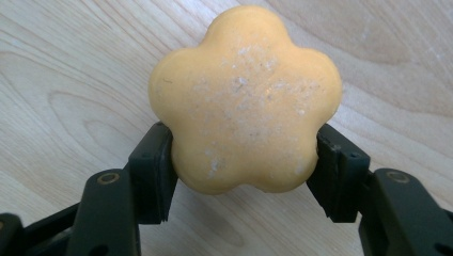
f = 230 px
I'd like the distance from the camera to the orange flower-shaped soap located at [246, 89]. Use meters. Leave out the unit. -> 0.067
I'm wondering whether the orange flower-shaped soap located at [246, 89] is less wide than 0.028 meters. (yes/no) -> no
